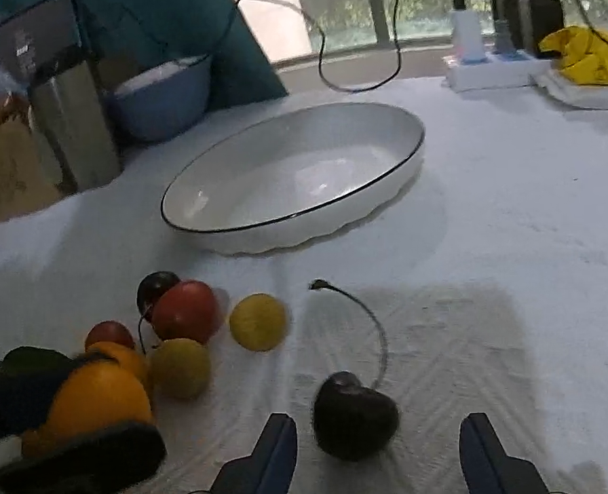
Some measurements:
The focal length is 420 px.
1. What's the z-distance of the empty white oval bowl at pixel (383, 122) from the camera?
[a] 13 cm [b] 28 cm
b
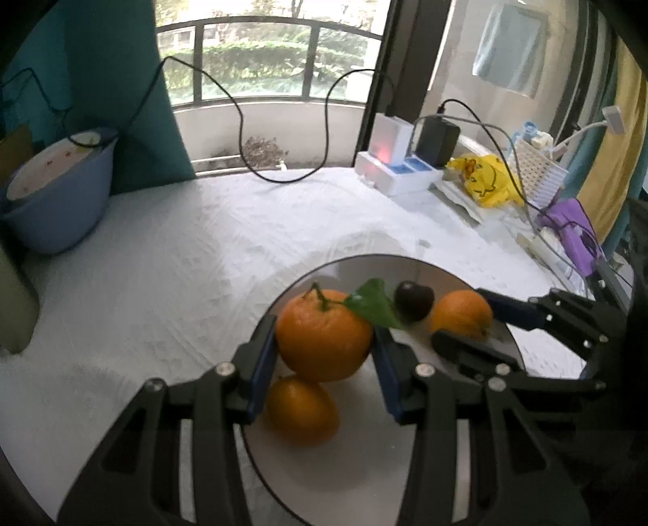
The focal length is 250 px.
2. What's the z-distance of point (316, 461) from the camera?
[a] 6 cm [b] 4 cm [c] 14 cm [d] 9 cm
d
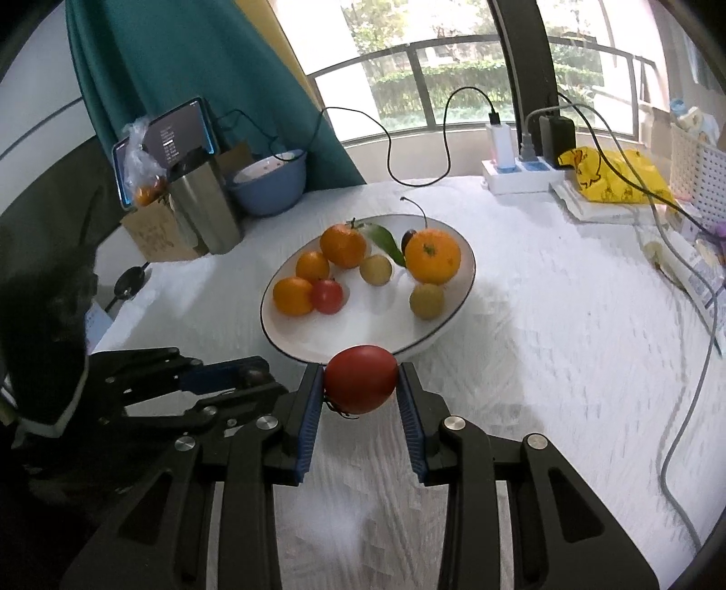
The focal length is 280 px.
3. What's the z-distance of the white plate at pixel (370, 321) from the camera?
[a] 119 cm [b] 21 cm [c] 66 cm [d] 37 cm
b
